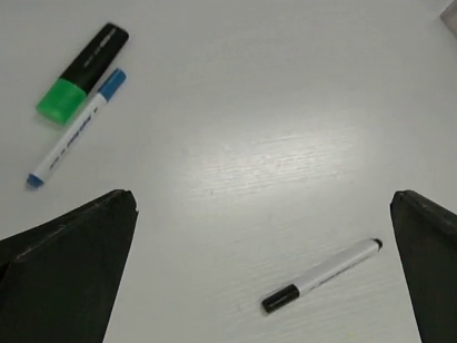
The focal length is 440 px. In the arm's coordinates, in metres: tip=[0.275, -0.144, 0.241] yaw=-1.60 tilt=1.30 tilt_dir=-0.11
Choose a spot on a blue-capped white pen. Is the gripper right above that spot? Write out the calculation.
Blue-capped white pen: pixel (39, 175)
Going straight down, the gripper lands at: (200, 277)
Offset right in the image ≈ -0.131 m
Offset up in the image ≈ 0.072 m
Image right, in the arm's axes = (cos(yaw), sin(yaw)) = (cos(-1.60), sin(-1.60)) = (-0.029, -1.000)
Image up, in the arm's axes = (-sin(yaw), cos(yaw)) = (1.000, -0.029)
Move = offset right × image right + offset up × image up = -0.131 × (-0.029, -1.000) + 0.072 × (1.000, -0.029) = (0.076, 0.129) m
Goal = tip + move = (0.275, -0.144) + (0.076, 0.129) = (0.351, -0.015) m
Distance to move = √(0.076² + 0.129²) = 0.150 m
Lined up (within 0.02 m)? 0.150 ≥ 0.02, so no
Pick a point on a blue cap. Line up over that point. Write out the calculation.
Blue cap: pixel (116, 78)
Going straight down, the gripper lands at: (200, 277)
Offset right in the image ≈ -0.085 m
Offset up in the image ≈ 0.164 m
Image right, in the arm's axes = (cos(yaw), sin(yaw)) = (cos(-1.60), sin(-1.60)) = (-0.029, -1.000)
Image up, in the arm's axes = (-sin(yaw), cos(yaw)) = (1.000, -0.029)
Move = offset right × image right + offset up × image up = -0.085 × (-0.029, -1.000) + 0.164 × (1.000, -0.029) = (0.166, 0.080) m
Goal = tip + move = (0.275, -0.144) + (0.166, 0.080) = (0.441, -0.064) m
Distance to move = √(0.166² + 0.080²) = 0.184 m
Lined up already (within 0.02 m)? 0.184 ≥ 0.02, so no
